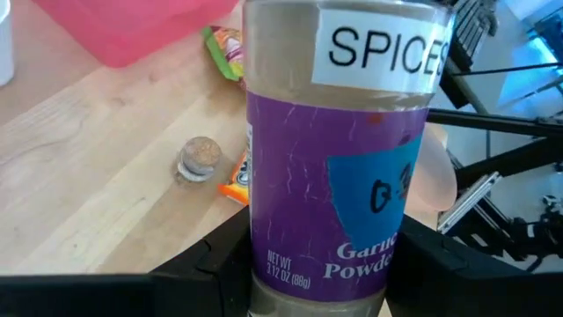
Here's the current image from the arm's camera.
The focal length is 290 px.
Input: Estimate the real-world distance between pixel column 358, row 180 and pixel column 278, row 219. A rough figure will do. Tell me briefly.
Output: About 0.02 meters, straight-line.
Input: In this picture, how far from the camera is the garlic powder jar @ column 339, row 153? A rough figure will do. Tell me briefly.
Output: About 0.06 meters from the camera.
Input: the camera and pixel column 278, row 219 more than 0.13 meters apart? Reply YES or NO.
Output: NO
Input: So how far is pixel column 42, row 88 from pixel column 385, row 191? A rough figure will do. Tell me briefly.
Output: Approximately 0.34 meters.
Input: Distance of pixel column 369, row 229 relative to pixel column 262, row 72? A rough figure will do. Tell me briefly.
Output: ~0.04 meters
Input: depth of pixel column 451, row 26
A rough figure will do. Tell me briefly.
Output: I'd say 0.06 meters.
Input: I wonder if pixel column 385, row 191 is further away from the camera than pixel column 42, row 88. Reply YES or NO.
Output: NO
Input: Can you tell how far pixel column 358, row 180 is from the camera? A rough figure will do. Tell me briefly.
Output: It's about 0.06 meters away.
